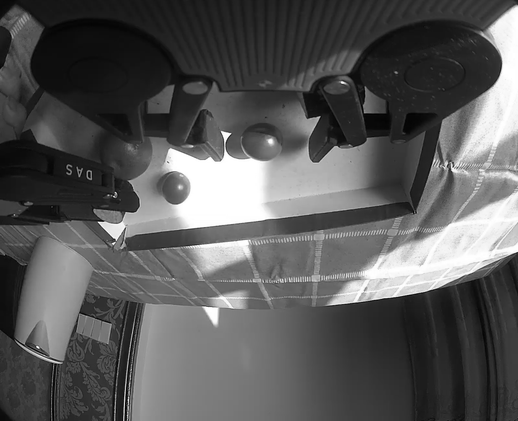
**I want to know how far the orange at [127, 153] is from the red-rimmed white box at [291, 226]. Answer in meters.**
approximately 0.144 m

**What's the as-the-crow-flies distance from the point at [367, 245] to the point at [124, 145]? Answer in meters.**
approximately 0.280 m

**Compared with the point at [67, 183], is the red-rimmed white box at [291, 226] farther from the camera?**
yep

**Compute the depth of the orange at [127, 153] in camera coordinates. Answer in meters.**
approximately 0.146 m

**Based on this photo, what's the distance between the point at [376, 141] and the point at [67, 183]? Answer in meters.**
approximately 0.209 m

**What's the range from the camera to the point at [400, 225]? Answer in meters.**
approximately 0.249 m

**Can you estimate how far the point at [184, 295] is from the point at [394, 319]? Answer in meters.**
approximately 1.007 m

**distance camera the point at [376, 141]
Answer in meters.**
approximately 0.164 m

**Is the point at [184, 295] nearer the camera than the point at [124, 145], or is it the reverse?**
the point at [124, 145]

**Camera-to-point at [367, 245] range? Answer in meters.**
approximately 0.284 m

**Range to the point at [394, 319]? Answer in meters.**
approximately 0.977 m

